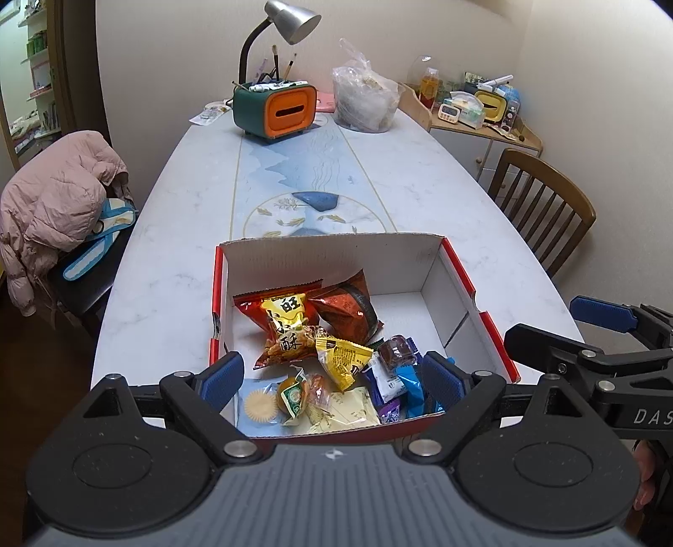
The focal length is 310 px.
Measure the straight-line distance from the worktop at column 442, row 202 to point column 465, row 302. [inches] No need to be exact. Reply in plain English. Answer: Straight-line distance, the worktop at column 442, row 202 to point column 465, row 302: 15 inches.
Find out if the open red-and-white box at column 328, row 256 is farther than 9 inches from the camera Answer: yes
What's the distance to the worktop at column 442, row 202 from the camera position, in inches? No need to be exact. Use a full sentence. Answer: The camera sees the worktop at column 442, row 202 at a depth of 26 inches.
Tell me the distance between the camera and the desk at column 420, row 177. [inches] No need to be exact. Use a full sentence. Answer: From where the picture was taken, the desk at column 420, row 177 is about 28 inches away.
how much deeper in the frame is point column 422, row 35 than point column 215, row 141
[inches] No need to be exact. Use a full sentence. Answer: Point column 422, row 35 sits deeper in the scene than point column 215, row 141, by 8 inches.
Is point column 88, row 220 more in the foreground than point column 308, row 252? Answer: no
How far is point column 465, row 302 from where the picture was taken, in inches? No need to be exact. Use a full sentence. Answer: Looking through the camera, point column 465, row 302 is about 13 inches away.
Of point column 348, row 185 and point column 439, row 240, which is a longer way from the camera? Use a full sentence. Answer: Comparing point column 348, row 185 with point column 439, row 240, the object at greater depth is point column 348, row 185.
